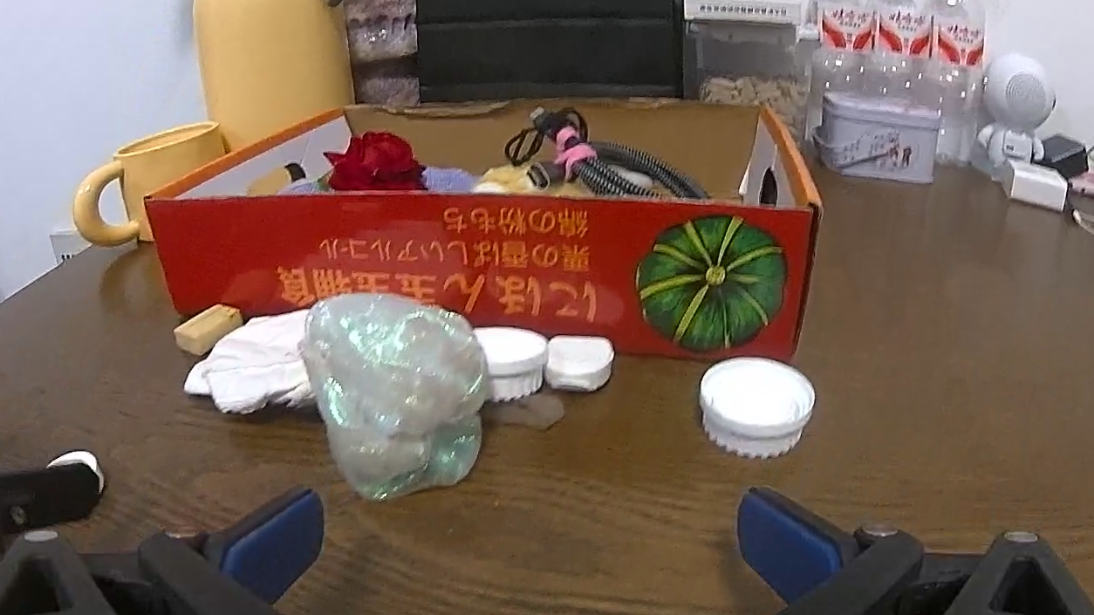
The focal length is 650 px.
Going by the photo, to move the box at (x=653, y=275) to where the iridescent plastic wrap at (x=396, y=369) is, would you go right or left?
Left.
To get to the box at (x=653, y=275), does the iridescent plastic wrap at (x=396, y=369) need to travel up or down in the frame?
Up.
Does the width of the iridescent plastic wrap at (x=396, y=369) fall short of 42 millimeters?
No.
